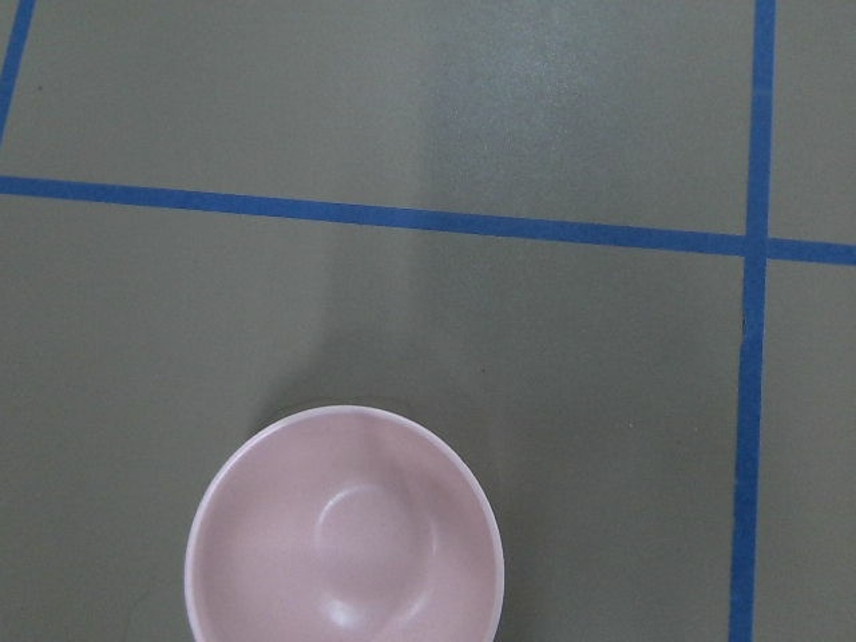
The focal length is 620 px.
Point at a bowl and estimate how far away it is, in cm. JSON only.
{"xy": [345, 528], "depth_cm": 28.5}
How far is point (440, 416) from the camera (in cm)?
29.2
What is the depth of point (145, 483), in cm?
29.8
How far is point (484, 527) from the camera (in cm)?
23.5
